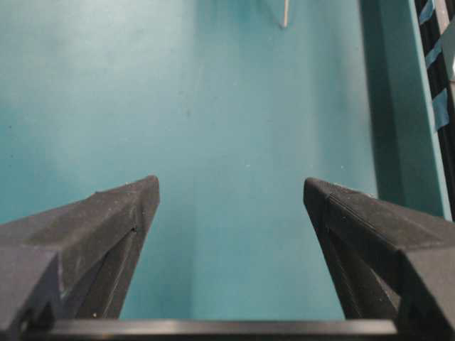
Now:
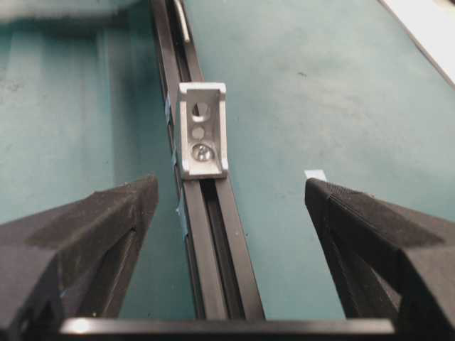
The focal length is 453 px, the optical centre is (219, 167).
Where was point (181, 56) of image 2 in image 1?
out of view
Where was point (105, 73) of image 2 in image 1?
out of view
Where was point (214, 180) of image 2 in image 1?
out of view
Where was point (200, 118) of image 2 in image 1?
out of view
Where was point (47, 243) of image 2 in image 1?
on the gripper
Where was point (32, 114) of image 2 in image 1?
out of view
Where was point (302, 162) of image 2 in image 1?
out of view
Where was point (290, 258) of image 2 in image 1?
out of view
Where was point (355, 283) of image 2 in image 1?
on the gripper
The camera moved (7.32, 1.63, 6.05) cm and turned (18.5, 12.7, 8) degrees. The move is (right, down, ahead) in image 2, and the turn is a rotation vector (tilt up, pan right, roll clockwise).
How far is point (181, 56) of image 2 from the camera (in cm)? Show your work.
Match in image 1: out of view, so can't triangulate
Estimated depth ≈ 24.6 cm
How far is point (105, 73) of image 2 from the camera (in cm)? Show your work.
Match in image 1: out of view, so can't triangulate
Estimated depth ≈ 28.0 cm
